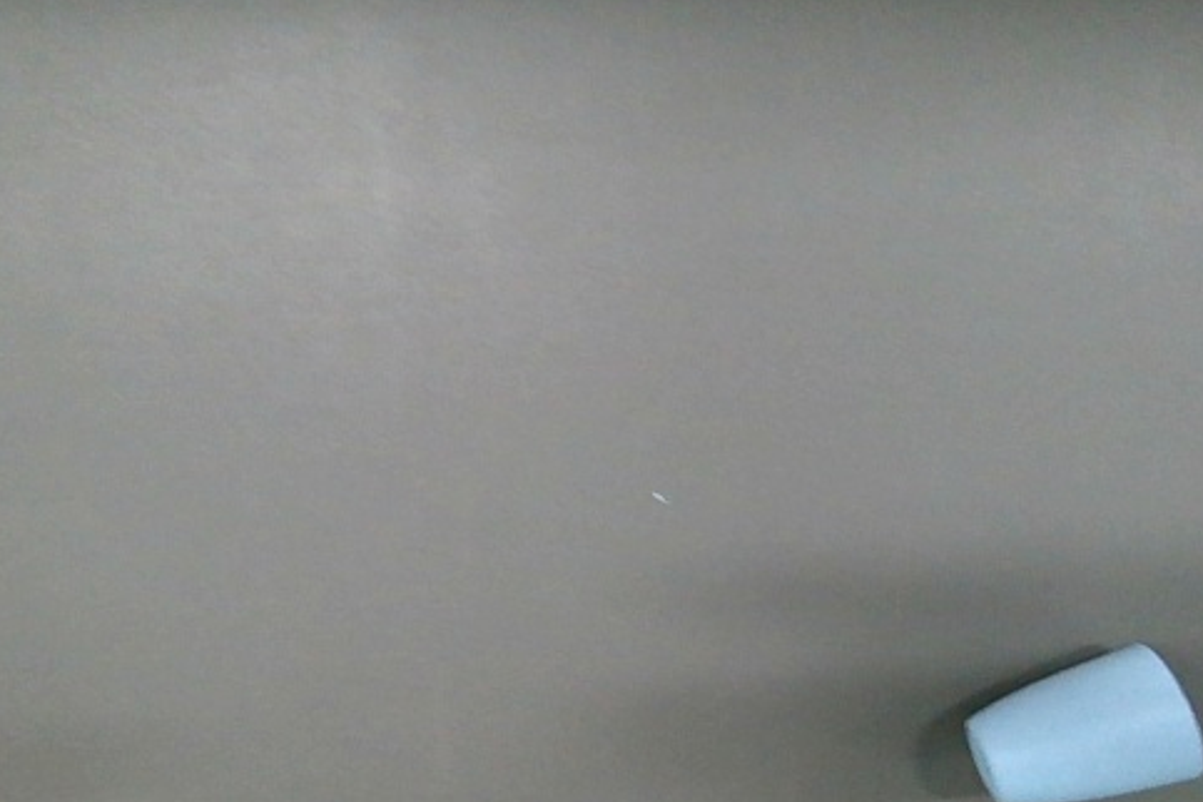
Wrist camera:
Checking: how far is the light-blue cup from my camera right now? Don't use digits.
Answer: fifty-three centimetres
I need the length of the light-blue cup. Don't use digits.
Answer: twelve centimetres
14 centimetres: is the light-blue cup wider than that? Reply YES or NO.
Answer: NO
